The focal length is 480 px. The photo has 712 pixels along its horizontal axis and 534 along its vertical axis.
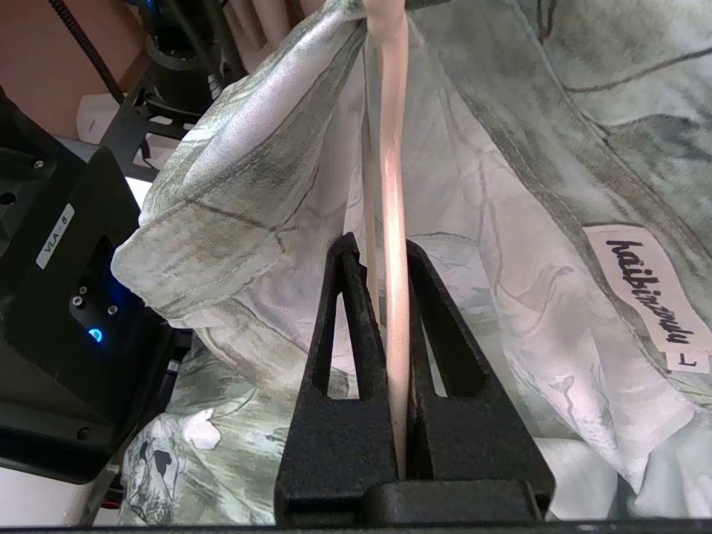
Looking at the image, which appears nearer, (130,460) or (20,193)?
(20,193)

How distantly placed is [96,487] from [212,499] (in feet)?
0.48

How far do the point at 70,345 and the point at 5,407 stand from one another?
0.568ft

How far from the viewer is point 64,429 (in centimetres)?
41.3

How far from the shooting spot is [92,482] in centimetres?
40.2

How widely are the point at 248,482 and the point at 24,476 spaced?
218mm

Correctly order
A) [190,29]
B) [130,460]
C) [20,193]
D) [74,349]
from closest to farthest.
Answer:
1. [20,193]
2. [74,349]
3. [130,460]
4. [190,29]

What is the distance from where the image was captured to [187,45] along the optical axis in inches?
20.65

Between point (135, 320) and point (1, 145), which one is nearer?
point (1, 145)

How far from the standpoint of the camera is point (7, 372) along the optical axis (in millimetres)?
297

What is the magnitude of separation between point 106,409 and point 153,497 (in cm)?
8.9

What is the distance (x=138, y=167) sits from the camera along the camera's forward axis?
1.813 ft

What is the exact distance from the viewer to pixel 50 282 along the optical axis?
273 millimetres

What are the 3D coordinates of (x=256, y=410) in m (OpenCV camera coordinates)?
(-0.071, 0.101, 0.338)

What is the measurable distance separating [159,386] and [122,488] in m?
0.10

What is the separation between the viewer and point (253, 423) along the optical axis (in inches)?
13.32

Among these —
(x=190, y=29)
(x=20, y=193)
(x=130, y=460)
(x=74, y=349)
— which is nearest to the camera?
(x=20, y=193)

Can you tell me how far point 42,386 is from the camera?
0.32m

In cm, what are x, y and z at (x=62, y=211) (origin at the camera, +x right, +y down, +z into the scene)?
(-16.9, -3.2, 27.1)

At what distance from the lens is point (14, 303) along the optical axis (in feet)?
0.81

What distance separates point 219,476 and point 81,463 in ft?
0.56

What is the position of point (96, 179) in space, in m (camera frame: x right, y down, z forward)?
(-0.163, -0.055, 0.297)

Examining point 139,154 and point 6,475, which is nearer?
point 6,475
